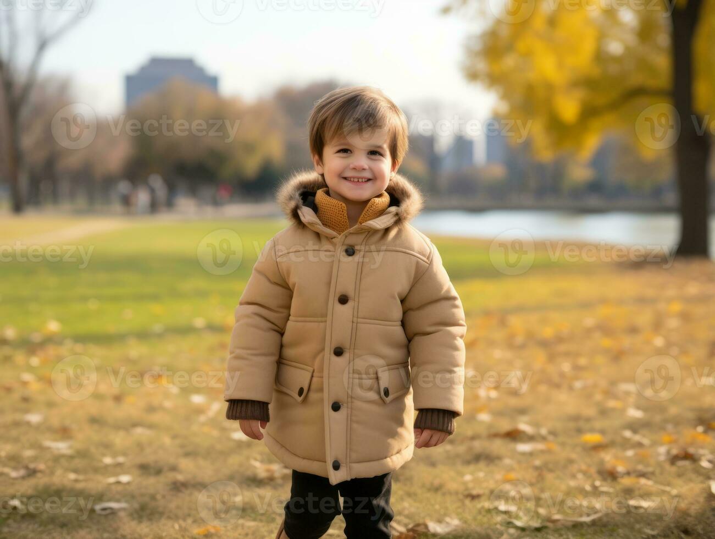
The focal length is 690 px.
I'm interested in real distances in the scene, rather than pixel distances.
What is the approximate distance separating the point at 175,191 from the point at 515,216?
2835cm

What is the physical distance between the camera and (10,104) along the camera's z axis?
34.9 meters

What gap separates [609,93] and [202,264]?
1103cm

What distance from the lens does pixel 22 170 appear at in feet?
121

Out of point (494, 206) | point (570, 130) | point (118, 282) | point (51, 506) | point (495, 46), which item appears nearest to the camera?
point (51, 506)

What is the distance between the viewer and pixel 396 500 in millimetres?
3326

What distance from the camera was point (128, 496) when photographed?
11.0 ft

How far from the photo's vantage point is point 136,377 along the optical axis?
220 inches

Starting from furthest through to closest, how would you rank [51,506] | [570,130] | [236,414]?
[570,130], [51,506], [236,414]

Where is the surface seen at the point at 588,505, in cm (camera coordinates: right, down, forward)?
(109, 111, 326)

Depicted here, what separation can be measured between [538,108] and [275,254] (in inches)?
619

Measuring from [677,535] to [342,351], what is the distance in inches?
66.3

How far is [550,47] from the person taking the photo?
13.4 metres

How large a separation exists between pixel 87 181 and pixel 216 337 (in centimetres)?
6186

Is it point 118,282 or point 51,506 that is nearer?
point 51,506

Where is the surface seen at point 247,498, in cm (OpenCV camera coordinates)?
(-54, 112, 338)

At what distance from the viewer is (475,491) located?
11.2 ft

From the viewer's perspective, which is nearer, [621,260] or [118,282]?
[118,282]

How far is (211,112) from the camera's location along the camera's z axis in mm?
55469

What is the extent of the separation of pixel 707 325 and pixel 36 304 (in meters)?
8.11

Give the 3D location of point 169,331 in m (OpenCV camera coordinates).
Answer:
(-2.01, 0.67, 7.42)

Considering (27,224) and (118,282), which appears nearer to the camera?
(118,282)

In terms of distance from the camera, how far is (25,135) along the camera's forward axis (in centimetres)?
5006
